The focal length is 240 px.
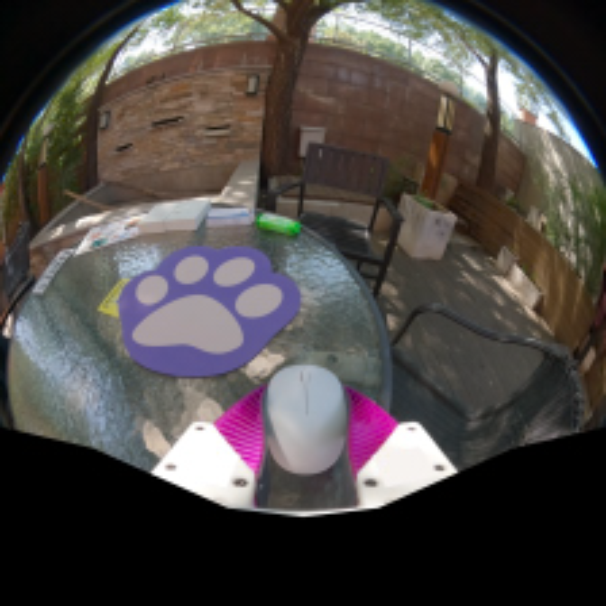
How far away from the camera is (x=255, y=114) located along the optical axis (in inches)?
85.97

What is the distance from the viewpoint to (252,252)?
0.40 metres

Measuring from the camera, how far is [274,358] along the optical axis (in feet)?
0.83

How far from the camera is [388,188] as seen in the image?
329.0 centimetres

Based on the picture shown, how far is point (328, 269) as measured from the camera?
39.2cm

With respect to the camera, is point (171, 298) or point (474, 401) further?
point (474, 401)

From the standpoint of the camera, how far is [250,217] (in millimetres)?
481

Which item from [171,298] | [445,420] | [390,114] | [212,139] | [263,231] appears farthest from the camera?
[390,114]

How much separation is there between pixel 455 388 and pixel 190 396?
4.344 ft

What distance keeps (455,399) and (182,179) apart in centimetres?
352.3

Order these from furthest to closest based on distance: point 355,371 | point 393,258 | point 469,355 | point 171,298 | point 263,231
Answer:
point 393,258 → point 469,355 → point 263,231 → point 171,298 → point 355,371

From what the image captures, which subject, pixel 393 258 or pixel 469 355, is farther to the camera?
pixel 393 258

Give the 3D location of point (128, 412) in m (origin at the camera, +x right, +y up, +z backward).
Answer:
(-0.179, -0.113, -0.170)

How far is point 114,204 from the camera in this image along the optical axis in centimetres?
245.0

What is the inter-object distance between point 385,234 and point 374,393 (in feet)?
7.96

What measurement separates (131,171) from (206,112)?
54.22 inches

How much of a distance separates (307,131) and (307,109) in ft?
1.28

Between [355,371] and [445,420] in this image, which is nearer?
[355,371]

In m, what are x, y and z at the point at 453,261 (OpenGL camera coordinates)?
(1.633, 0.449, -2.181)

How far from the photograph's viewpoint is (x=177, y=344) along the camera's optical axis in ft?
0.80

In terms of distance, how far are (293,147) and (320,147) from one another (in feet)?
6.67

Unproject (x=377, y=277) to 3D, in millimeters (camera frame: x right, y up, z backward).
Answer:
(348, 117, -1074)

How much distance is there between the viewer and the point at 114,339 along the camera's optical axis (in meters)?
0.23
